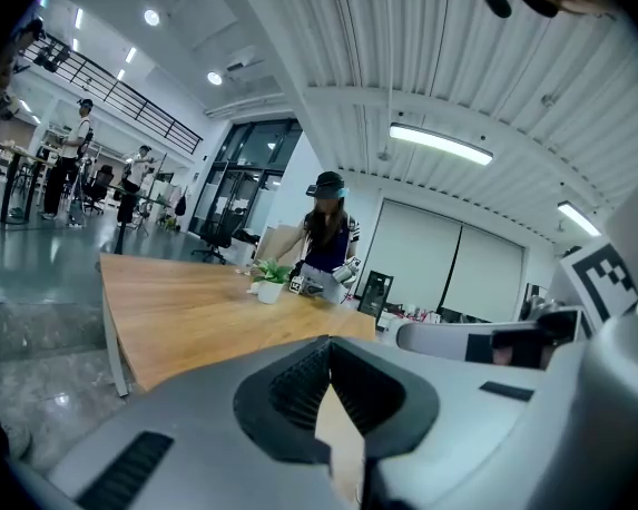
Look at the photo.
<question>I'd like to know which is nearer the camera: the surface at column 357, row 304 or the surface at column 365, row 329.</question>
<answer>Between the surface at column 357, row 304 and the surface at column 365, row 329, the one that comes first in depth is the surface at column 365, row 329.</answer>
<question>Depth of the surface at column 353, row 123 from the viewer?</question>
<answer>The surface at column 353, row 123 sits 2.03 meters from the camera.</answer>
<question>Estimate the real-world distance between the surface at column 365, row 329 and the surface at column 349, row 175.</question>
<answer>The straight-line distance between the surface at column 365, row 329 and the surface at column 349, row 175 is 3.50 meters.</answer>
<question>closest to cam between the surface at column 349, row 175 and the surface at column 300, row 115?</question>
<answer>Checking the surface at column 349, row 175 against the surface at column 300, row 115, the one with less depth is the surface at column 300, row 115.</answer>
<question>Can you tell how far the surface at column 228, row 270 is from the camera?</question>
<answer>From where the picture was taken, the surface at column 228, row 270 is about 1.03 meters away.</answer>
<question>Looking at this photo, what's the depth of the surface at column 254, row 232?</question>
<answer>Relative to the camera, the surface at column 254, row 232 sits at a depth of 4.45 meters.</answer>
